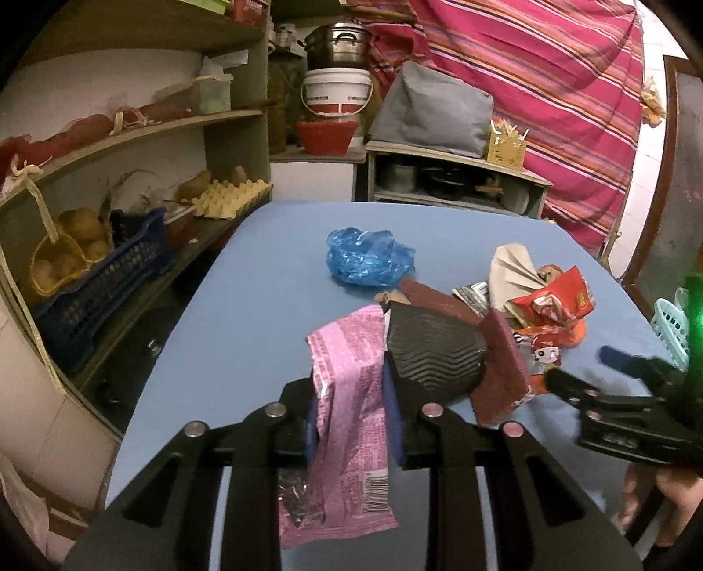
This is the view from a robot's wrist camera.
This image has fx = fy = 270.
distance camera to the spot at x=295, y=423 = 6.9 cm
point-to-point distance the spot at x=295, y=423–the spot at x=561, y=252 = 56.9 cm
farther target (the spot at x=315, y=174, the spot at x=432, y=430) = The spot at x=315, y=174
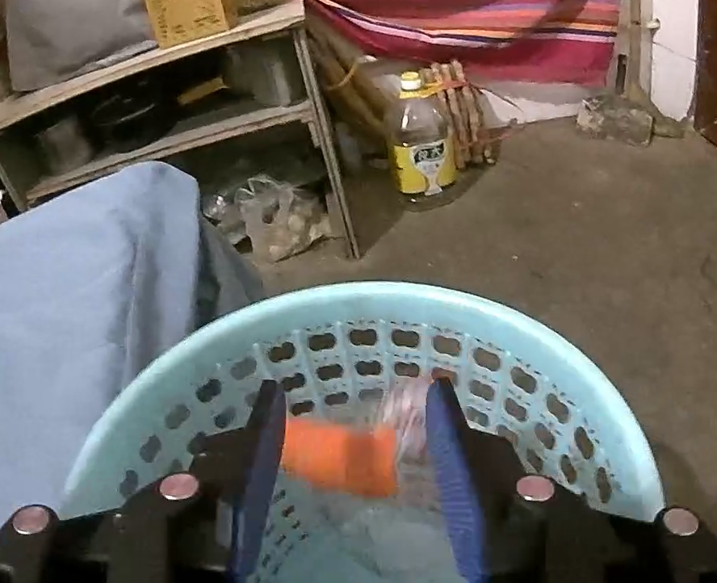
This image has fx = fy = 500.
distance camera to the spot at x=120, y=228 = 41.4 cm
point-to-point distance the spot at x=394, y=134–the spot at x=533, y=82 = 55.0 cm
farther target (the spot at x=591, y=297, the spot at x=695, y=163) = The spot at x=695, y=163
